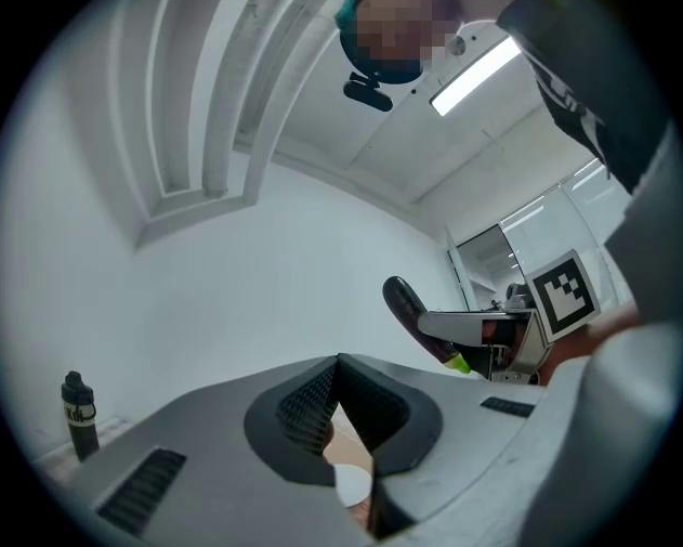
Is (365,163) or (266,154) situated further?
(365,163)

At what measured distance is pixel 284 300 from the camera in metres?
0.657

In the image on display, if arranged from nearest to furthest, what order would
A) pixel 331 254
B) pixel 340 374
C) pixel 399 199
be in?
pixel 340 374 → pixel 331 254 → pixel 399 199

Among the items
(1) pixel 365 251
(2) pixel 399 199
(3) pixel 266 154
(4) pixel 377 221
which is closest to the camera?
(3) pixel 266 154

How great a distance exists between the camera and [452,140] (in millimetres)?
1427

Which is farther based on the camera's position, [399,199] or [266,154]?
[399,199]

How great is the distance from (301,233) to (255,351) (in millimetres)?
587

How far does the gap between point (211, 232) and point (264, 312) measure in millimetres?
433

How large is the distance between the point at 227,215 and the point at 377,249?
875 millimetres

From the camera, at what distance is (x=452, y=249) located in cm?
164.7

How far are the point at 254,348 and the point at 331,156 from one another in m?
1.753

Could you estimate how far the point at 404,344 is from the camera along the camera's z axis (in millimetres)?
854

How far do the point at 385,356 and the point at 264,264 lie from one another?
0.738m

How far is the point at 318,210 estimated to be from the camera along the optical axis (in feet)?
3.092

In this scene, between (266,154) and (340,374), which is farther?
(266,154)

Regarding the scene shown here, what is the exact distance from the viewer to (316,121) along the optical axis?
1234 millimetres

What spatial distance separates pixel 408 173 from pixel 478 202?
3.253 ft

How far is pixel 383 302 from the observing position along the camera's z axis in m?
0.900

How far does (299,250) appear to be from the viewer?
2.552ft

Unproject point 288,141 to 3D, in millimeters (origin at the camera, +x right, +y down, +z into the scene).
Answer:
(-485, -1214, 1214)

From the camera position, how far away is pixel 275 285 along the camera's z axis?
0.662 metres

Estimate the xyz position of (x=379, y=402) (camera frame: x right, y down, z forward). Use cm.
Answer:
(1.8, 6.1, 6.4)

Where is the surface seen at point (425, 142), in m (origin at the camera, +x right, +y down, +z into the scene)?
(1.004, -1.551, 1.495)
